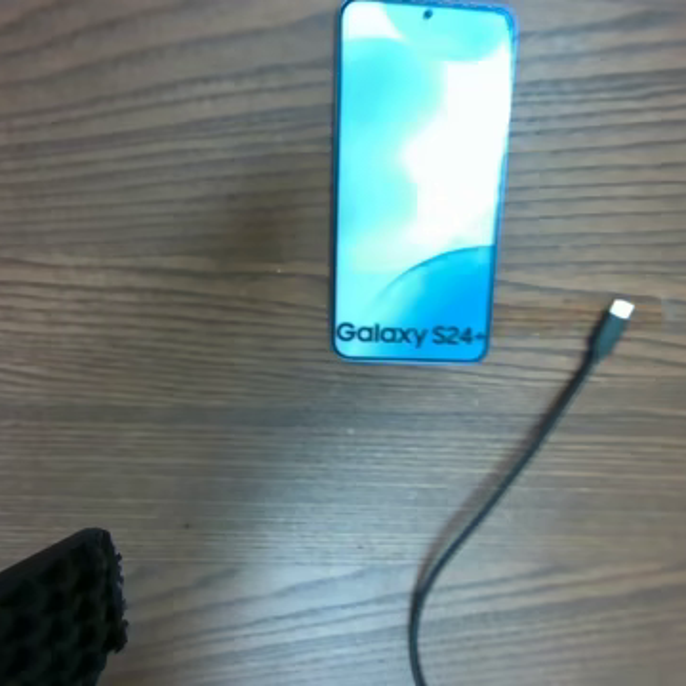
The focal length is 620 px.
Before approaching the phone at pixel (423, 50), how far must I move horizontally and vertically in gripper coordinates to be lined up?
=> Right: 2 mm and up: 69 mm
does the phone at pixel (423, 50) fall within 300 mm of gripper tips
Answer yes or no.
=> Yes
